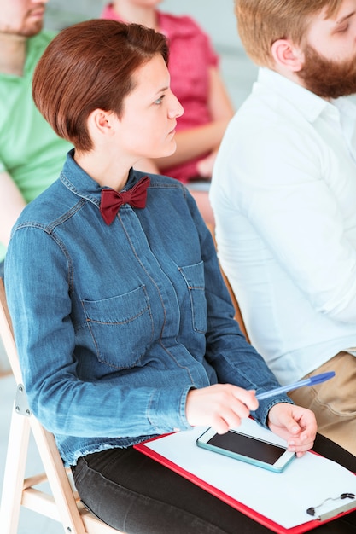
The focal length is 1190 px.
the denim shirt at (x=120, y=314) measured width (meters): 0.46
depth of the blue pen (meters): 1.73
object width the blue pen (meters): 0.01
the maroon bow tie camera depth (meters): 1.89
